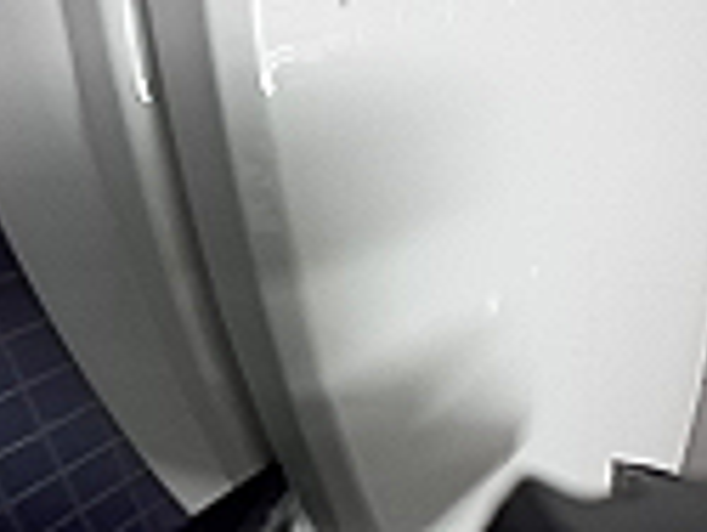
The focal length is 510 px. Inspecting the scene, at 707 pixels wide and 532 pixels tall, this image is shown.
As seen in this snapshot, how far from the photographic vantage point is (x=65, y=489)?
1.677 feet

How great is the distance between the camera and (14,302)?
0.468 meters

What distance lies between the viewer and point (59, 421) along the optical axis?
503mm

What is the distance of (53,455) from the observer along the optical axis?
50.2 cm

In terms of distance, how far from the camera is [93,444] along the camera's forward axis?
52.9cm

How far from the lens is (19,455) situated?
48.1 centimetres

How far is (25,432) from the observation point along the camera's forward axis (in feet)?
1.583

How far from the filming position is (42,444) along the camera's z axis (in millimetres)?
494
